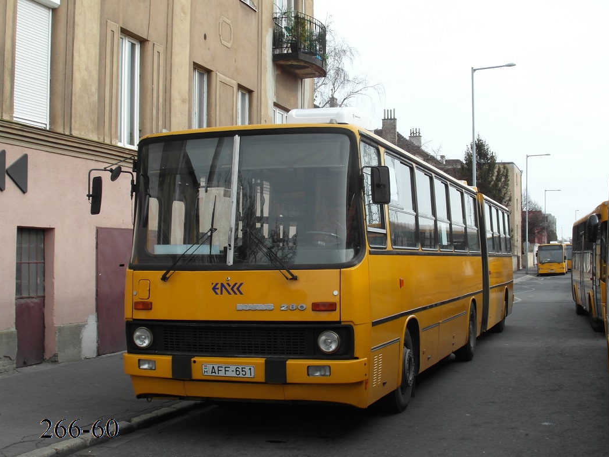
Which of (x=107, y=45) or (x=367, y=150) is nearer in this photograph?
(x=367, y=150)

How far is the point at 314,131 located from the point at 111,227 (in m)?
6.80

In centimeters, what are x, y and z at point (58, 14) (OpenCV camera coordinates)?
(-395, -344, 1182)

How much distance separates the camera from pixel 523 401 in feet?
29.3

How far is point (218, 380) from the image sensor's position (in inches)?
262

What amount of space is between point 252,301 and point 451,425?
2.63 meters

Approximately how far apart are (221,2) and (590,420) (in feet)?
41.9

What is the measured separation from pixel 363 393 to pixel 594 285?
11747 mm

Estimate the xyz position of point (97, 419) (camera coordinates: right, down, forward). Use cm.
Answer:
(-214, 198, 763)

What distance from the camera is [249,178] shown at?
22.6 feet

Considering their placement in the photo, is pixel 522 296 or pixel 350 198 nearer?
pixel 350 198

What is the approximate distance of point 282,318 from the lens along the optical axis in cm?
652

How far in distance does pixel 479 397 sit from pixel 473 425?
68.4 inches

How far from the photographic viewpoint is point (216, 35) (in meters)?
16.8

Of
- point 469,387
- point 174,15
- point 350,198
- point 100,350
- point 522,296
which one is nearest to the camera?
point 350,198

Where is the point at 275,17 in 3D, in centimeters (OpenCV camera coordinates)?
(-80, -577, 2008)

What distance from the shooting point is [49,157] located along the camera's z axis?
37.2 ft

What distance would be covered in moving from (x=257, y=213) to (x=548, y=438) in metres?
3.50

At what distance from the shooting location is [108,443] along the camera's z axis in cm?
704

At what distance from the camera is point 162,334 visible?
6.95 metres

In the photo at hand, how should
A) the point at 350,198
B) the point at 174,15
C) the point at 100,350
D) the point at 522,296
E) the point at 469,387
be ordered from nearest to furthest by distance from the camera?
the point at 350,198 → the point at 469,387 → the point at 100,350 → the point at 174,15 → the point at 522,296

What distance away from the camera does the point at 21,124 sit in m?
10.7

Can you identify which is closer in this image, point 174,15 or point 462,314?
point 462,314
